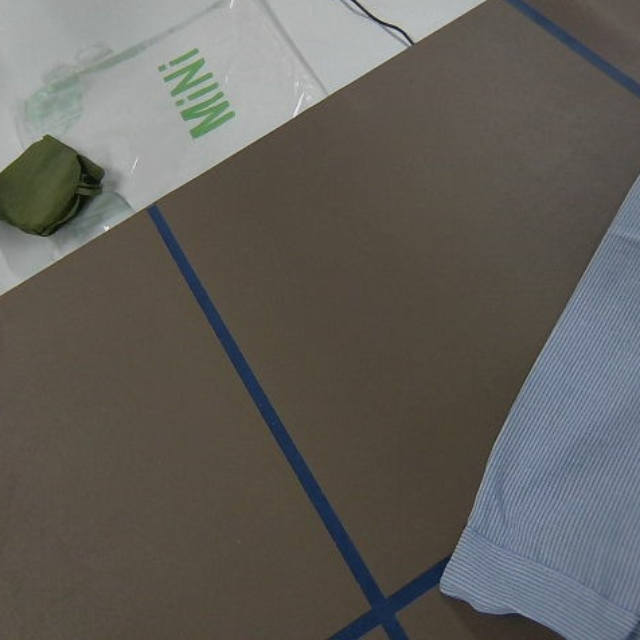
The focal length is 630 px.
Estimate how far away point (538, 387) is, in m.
0.427
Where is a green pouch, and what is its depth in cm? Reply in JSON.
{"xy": [41, 183], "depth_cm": 71.5}
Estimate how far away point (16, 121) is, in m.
0.834
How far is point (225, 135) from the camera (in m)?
0.744
